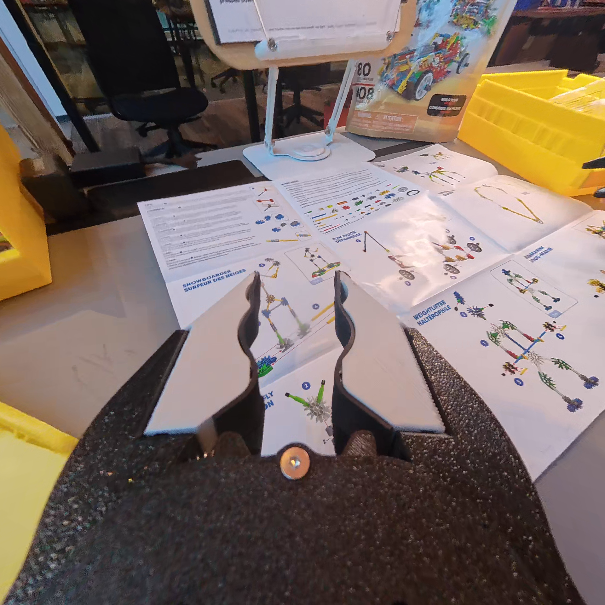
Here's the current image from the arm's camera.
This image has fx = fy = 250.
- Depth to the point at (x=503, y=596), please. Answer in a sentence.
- From the viewpoint of this photo, the point at (x=503, y=596) is 37 mm away.
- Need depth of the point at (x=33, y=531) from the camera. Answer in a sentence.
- From the viewpoint of this photo, the point at (x=33, y=531) is 149 mm away.
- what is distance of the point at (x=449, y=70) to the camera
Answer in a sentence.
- The range from the camera to the point at (x=449, y=70) is 456 mm.
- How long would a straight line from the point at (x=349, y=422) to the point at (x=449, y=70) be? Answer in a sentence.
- A straight line from the point at (x=349, y=422) to the point at (x=449, y=70) would be 642 mm long.
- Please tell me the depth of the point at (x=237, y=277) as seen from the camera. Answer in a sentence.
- The camera is separated from the point at (x=237, y=277) by 280 mm.
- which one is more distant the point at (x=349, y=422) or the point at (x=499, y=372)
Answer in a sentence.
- Of the point at (x=349, y=422) and the point at (x=499, y=372), the more distant from the viewpoint is the point at (x=499, y=372).
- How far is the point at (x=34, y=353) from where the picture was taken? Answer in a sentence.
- Judging by eye, the point at (x=34, y=353) is 225 mm from the camera.
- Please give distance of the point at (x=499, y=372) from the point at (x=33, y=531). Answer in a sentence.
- The real-world distance between the point at (x=499, y=372) and the point at (x=33, y=531) is approximately 338 mm.
